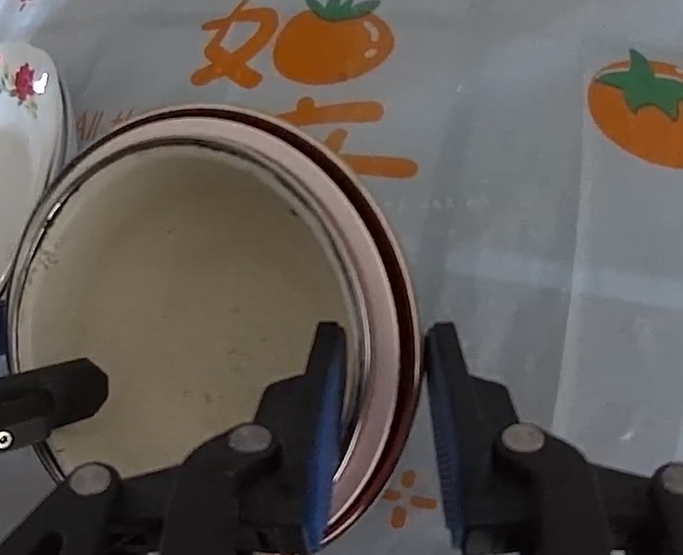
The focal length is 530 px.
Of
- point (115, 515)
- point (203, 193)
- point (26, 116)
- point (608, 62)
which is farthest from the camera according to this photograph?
point (26, 116)

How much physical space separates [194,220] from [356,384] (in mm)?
70

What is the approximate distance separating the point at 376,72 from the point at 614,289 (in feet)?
0.435

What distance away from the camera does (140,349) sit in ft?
0.515

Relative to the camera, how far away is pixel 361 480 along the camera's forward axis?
0.117 metres

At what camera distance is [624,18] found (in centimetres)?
19.1

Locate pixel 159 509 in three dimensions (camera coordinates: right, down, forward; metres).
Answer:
(-0.029, 0.037, 0.074)

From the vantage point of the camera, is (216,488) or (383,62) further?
(383,62)

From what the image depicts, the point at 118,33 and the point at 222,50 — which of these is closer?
the point at 222,50

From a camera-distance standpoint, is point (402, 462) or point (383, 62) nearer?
point (402, 462)

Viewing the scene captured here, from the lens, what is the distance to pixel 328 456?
9.1 cm

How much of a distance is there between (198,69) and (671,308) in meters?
0.235

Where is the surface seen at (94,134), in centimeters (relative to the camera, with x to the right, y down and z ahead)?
(-13.1, -7.0, 24.6)

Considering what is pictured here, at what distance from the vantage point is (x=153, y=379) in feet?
0.514

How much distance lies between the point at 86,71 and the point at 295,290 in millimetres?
216

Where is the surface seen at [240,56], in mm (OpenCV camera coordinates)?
(-51, -105, 234)

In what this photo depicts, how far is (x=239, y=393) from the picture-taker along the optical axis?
0.152 m

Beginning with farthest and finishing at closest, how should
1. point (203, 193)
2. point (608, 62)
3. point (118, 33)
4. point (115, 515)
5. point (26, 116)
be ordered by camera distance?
point (118, 33)
point (26, 116)
point (608, 62)
point (203, 193)
point (115, 515)

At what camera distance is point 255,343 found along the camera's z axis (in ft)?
0.498

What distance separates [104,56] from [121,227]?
172 mm

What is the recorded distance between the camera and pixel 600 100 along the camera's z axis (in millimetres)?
186

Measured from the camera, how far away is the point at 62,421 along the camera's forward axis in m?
0.131

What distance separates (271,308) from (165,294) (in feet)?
0.116
